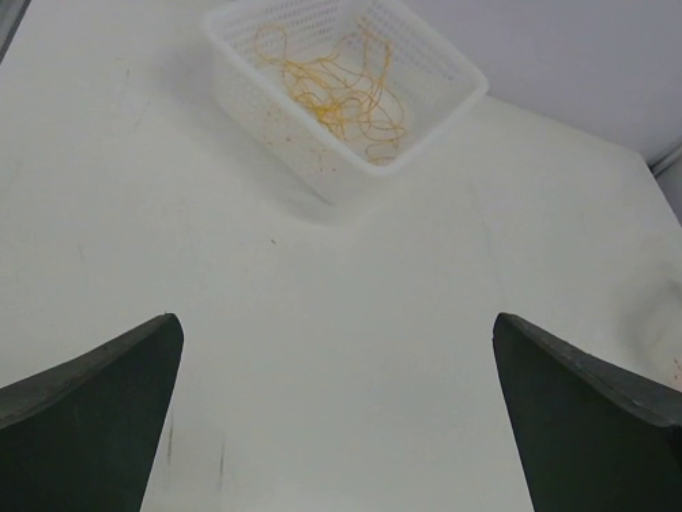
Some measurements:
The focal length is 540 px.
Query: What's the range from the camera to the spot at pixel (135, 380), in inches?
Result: roughly 4.6 in
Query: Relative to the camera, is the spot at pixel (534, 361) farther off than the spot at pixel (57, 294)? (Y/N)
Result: N
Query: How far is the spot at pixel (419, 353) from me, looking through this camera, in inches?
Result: roughly 21.9 in
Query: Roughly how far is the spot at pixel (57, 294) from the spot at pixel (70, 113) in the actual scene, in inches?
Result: roughly 8.3 in
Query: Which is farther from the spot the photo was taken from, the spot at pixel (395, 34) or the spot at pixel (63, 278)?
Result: the spot at pixel (395, 34)
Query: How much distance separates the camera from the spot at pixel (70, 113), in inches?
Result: roughly 21.3 in
